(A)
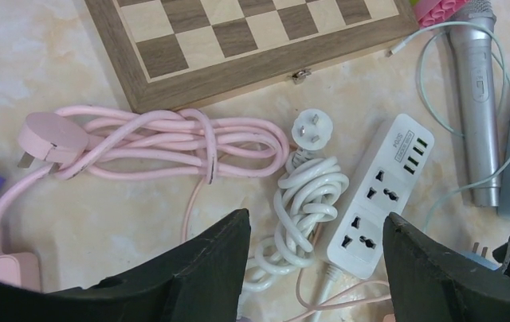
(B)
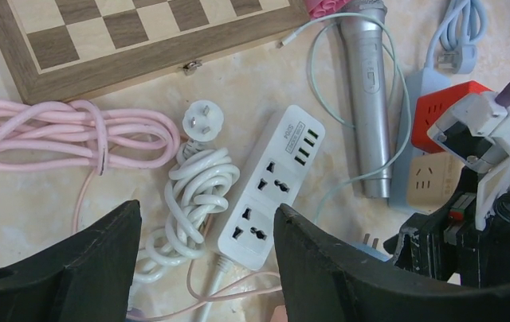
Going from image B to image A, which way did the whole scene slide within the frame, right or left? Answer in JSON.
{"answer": "right"}

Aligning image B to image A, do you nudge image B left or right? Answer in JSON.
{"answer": "right"}

